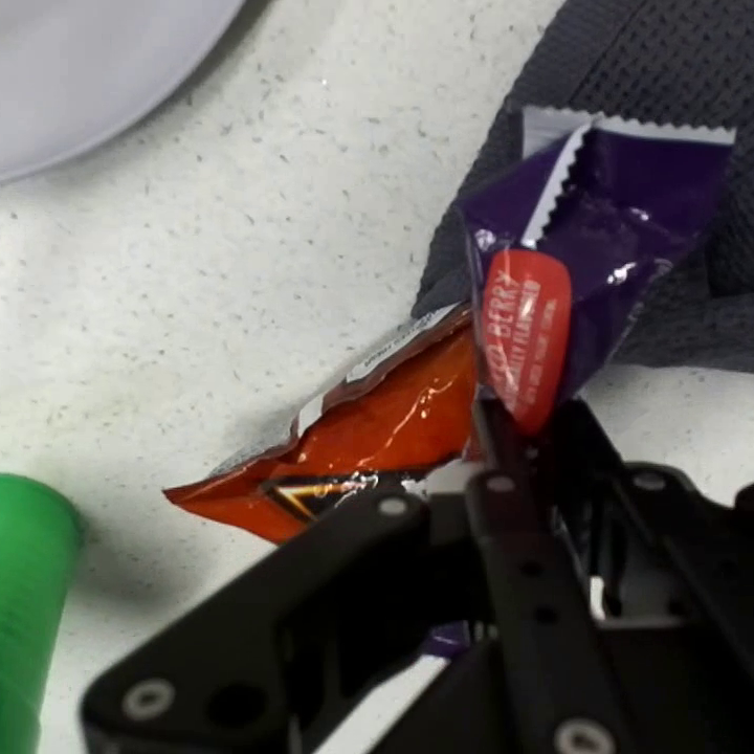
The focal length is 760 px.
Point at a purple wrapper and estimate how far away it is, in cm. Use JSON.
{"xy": [602, 205], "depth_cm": 14.0}
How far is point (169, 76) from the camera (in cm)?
21.2
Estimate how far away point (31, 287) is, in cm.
26.6
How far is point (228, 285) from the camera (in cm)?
26.9
